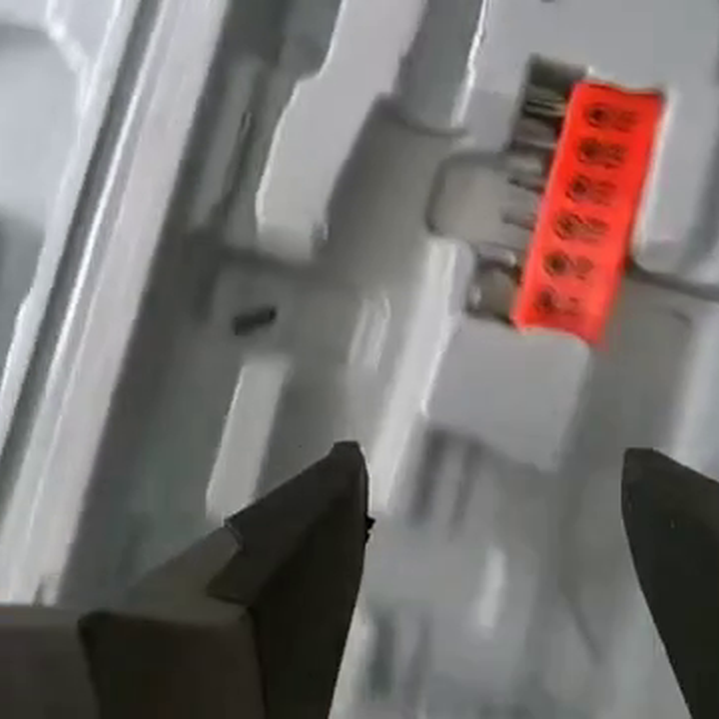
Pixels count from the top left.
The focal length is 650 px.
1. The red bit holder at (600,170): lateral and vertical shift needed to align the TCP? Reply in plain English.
Needs 22 mm to the right and 48 mm up to point at the red bit holder.
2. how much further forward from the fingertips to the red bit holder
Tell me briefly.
35 mm in the pointing direction.
